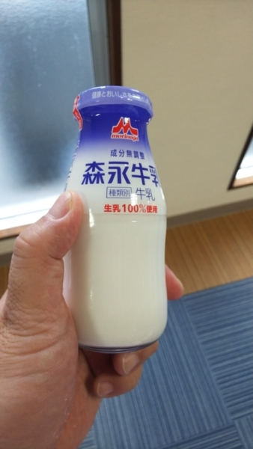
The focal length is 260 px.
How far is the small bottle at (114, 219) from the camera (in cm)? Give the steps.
Edge pixels: (115, 86), (114, 352)
Actual span ≈ 15.7 cm
Apparent span = sqrt((115 - 114)^2 + (352 - 86)^2) = 266 px
Depth = focal length * actual span / apparent span = 260 * 15.7 / 266 = 15.3 cm
